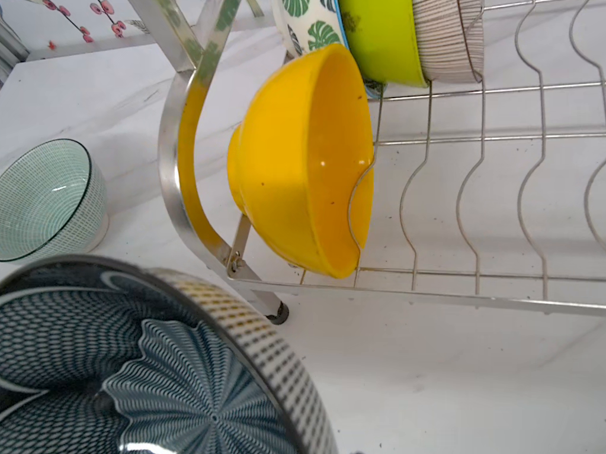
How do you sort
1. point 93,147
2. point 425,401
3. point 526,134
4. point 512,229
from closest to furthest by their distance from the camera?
point 425,401, point 512,229, point 526,134, point 93,147

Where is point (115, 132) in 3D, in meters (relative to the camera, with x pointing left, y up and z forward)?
(0.204, 0.096, 0.459)

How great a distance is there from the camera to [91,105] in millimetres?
496

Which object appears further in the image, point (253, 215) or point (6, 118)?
point (6, 118)

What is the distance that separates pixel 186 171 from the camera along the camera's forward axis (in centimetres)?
18.9

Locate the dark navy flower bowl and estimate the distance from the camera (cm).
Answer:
(142, 409), 13.6 cm

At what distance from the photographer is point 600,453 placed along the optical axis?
0.20 metres

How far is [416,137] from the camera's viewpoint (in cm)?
32.7

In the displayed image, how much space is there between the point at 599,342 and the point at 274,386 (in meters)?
0.23

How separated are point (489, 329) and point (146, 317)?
0.21m

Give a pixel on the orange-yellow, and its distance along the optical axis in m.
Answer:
[302,163], 0.164 m

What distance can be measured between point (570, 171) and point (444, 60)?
0.415ft

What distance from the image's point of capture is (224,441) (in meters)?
0.13

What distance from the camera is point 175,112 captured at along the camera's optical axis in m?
0.19

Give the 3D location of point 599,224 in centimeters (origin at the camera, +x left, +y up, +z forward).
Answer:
(-19.5, 0.2, 24.9)

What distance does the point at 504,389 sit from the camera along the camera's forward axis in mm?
224

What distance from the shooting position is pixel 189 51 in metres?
0.19

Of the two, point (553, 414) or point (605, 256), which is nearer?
point (553, 414)

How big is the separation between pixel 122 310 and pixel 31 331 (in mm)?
23
